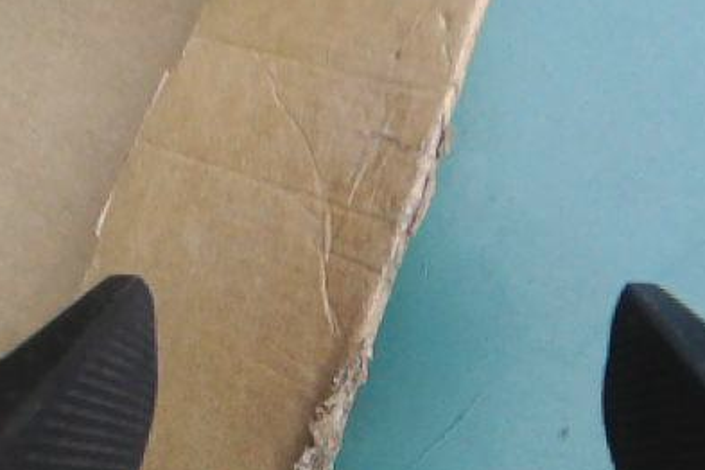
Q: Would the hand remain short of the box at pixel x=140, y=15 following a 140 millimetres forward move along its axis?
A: yes
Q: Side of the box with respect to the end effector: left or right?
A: left
